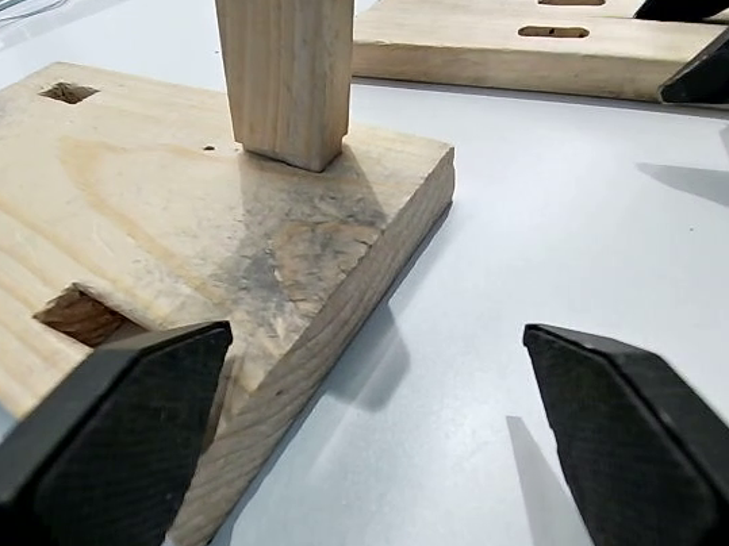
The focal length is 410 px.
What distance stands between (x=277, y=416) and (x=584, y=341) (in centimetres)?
7.3

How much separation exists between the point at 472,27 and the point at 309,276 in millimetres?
185

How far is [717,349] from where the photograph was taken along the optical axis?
0.359 feet

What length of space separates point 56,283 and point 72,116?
0.10 m

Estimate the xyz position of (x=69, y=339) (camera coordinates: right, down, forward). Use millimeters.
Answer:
(-73, 17, 102)

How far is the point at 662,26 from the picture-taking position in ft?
0.64

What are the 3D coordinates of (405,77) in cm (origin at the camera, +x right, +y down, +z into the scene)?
(2.2, -10.6, 23.3)

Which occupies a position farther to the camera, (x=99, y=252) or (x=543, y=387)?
(x=99, y=252)

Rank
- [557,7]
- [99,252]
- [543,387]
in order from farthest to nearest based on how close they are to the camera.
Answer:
[557,7] > [99,252] > [543,387]

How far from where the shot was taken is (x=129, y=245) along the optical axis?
12.0 centimetres

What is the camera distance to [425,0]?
25.2 centimetres

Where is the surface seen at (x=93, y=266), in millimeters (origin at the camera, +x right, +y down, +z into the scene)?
(-74, -1, 114)

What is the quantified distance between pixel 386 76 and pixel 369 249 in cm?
16.2

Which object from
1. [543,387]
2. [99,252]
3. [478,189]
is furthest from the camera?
[478,189]

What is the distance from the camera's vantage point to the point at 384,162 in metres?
0.14

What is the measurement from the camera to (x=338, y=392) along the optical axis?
0.12 meters

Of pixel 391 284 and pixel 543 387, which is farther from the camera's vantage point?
pixel 391 284

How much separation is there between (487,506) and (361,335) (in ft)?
0.19

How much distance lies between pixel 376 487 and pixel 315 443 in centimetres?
2.0

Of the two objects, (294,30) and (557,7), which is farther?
(557,7)

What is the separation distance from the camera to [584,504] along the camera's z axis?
6.9 cm

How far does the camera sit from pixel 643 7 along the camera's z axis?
0.667ft

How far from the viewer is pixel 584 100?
20.1 centimetres
